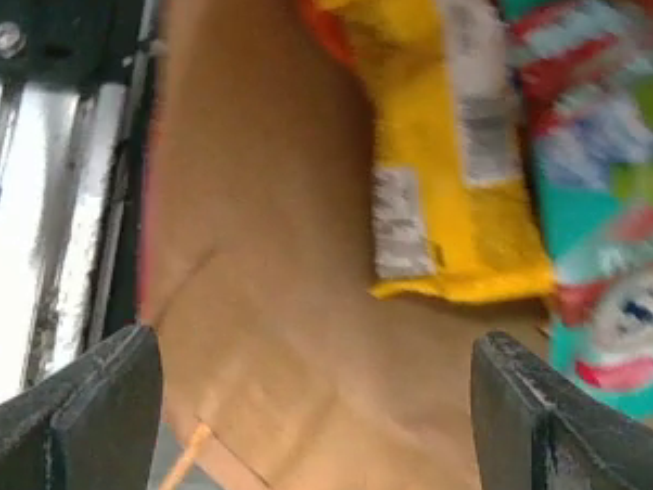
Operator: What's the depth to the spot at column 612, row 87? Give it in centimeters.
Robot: 28.3 cm
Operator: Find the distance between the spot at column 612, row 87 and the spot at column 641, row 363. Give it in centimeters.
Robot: 10.3 cm
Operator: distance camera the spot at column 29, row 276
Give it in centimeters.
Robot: 32.3 cm
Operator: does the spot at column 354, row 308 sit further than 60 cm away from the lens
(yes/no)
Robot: No
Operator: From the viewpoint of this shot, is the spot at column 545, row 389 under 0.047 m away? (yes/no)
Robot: No
